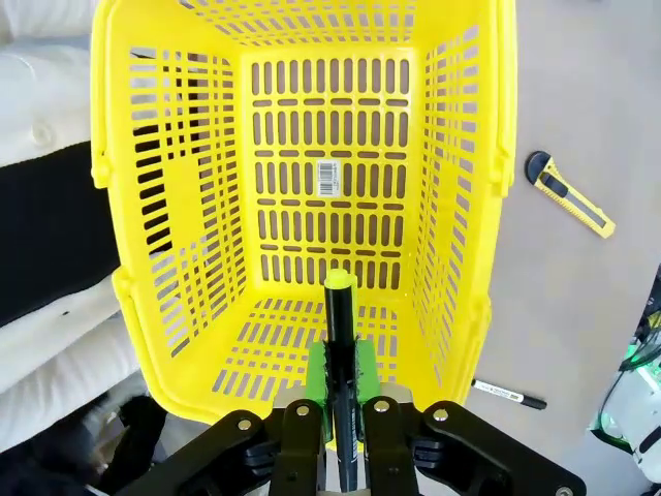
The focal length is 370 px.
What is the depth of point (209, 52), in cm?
29.4
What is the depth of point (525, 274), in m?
0.394
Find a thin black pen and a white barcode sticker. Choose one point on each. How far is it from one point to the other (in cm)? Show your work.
Thin black pen: at (338, 300), depth: about 13.3 cm
White barcode sticker: at (329, 178), depth: about 38.2 cm
Difference across the image: about 9.3 cm
Depth difference = 38.2 - 13.3 = 24.9 cm
Distance = sqrt(difference across the image^2 + depth difference^2) = sqrt(9.3^2 + 24.9^2) = 26.6 cm
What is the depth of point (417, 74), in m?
0.329
